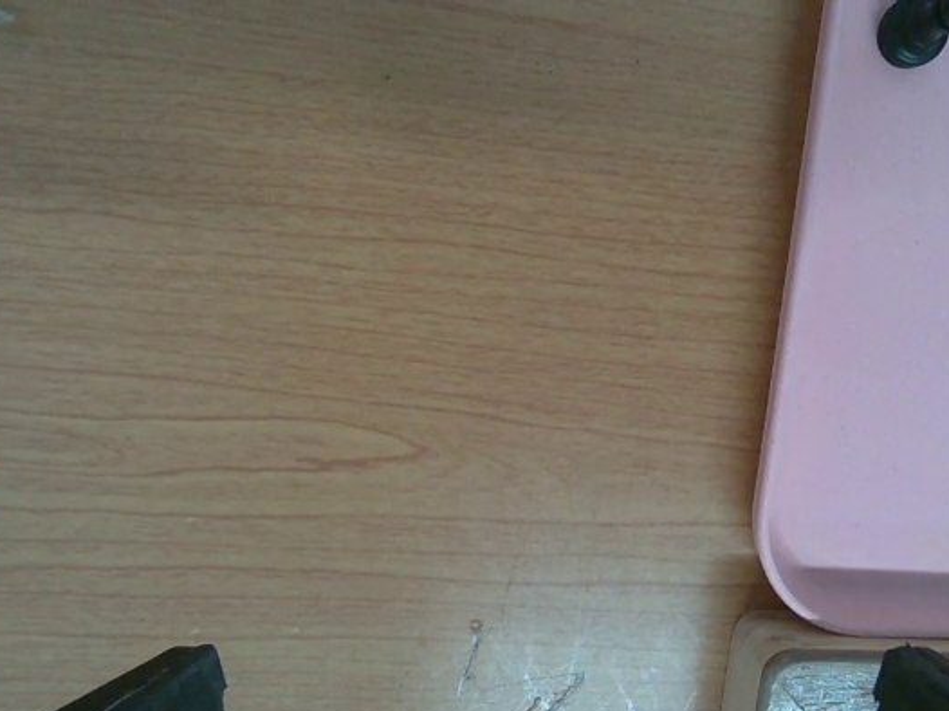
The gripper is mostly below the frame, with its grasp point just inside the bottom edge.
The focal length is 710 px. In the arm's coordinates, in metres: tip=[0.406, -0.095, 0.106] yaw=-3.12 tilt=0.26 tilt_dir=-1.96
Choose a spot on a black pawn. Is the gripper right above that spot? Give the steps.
Black pawn: at (915, 27)
Spot straight below the gripper: (513, 498)
Offset right in the image ≈ 0.091 m
Offset up in the image ≈ 0.112 m
Image right, in the arm's axes = (cos(yaw), sin(yaw)) = (cos(-3.12), sin(-3.12)) = (-1.000, -0.022)
Image up, in the arm's axes = (-sin(yaw), cos(yaw)) = (0.022, -1.000)
Move = offset right × image right + offset up × image up = 0.091 × (-1.000, -0.022) + 0.112 × (0.022, -1.000) = (-0.089, -0.114) m
New position = tip + move = (0.406, -0.095) + (-0.089, -0.114) = (0.317, -0.209) m
Length of the move = √((-0.089)² + (-0.114)²) = 0.145 m
Lined up (within 0.02 m)? 0.145 ≥ 0.02, so no
